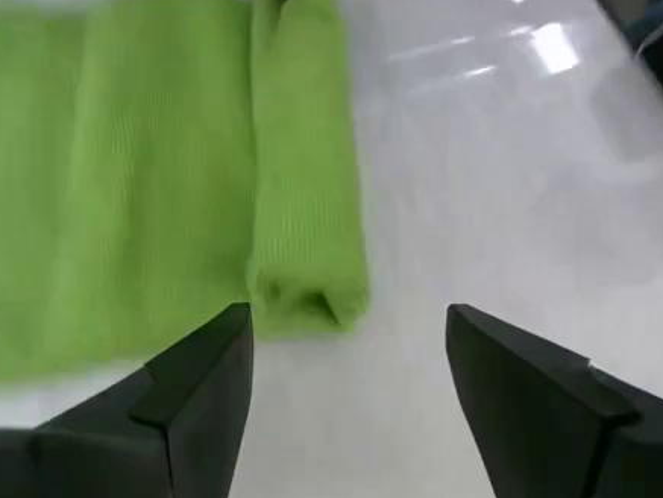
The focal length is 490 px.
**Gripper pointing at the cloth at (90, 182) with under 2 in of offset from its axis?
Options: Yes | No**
No

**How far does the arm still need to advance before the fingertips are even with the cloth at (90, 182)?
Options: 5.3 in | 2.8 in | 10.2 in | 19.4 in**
2.8 in

